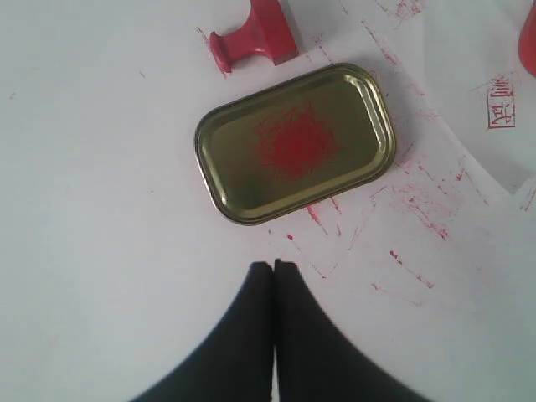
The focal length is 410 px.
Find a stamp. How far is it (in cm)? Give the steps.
Location: (255, 38)
Endpoints: (212, 53), (287, 23)
Span in the image = sqrt((287 - 212)**2 + (53 - 23)**2) = 81 px
Physical span ~ 5.5 cm
Depth = focal length * physical span / span in the image = 410 * 5.5 / 81 = 27.8 cm
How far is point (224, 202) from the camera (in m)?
0.29
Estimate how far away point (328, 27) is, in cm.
29.4
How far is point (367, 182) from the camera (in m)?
0.29
